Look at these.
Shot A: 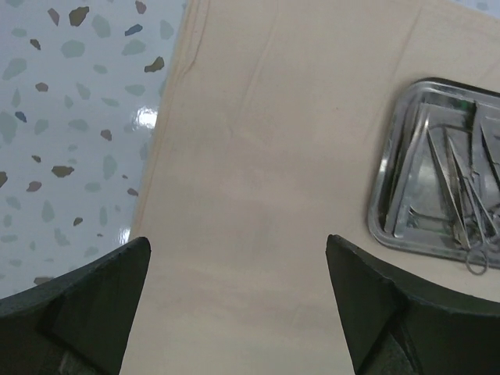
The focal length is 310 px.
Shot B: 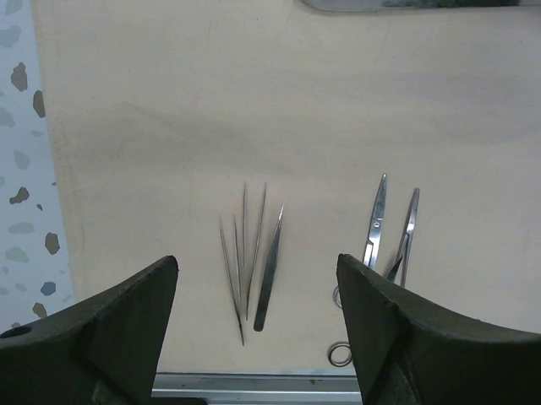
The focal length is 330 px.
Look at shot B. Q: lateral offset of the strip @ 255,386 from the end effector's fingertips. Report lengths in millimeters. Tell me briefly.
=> Just about 14 mm left.
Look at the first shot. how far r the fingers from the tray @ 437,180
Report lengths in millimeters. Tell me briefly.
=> About 242 mm straight-line.
